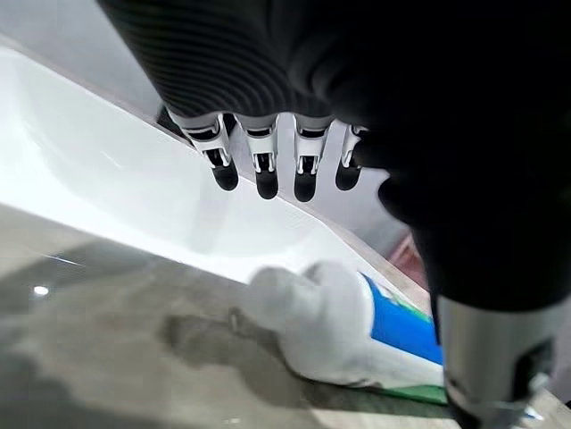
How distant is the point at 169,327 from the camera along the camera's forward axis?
0.333 feet

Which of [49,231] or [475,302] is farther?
[49,231]

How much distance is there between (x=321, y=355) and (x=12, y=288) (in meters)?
0.109

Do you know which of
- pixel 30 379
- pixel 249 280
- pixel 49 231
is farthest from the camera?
pixel 249 280

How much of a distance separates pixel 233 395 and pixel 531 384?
88 mm

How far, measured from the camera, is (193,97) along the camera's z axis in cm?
8.6

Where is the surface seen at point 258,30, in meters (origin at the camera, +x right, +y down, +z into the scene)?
(-0.008, -0.045, 0.062)

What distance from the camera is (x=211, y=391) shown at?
8.9 centimetres

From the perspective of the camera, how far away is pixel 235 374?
100 millimetres

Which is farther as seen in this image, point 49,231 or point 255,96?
point 49,231

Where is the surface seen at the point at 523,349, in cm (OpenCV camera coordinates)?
(5.8, 2.9, 7.0)

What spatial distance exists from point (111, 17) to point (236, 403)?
0.365 ft

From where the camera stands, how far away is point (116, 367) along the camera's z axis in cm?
7.8

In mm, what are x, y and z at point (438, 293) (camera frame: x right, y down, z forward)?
(39, 16, 74)

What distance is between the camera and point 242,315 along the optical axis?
136 millimetres

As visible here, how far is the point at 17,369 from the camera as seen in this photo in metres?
0.063

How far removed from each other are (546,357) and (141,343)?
0.116 meters

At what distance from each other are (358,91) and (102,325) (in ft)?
0.320

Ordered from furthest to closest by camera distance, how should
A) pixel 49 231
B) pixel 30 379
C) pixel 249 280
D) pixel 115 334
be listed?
pixel 249 280
pixel 49 231
pixel 115 334
pixel 30 379

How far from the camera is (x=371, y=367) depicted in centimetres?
12.5

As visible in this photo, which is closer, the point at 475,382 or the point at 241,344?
the point at 475,382

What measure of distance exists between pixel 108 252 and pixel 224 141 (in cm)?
7.6

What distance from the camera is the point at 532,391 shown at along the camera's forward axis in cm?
8.0
